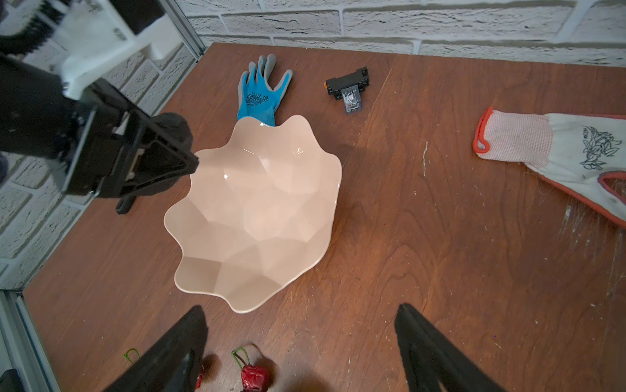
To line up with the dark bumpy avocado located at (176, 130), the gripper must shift left.
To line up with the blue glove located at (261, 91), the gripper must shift left.
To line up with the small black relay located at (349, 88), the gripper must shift right.
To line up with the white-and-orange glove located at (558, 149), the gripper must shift right.
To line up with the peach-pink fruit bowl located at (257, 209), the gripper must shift left.
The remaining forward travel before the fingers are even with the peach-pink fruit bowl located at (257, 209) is 23.6 cm.
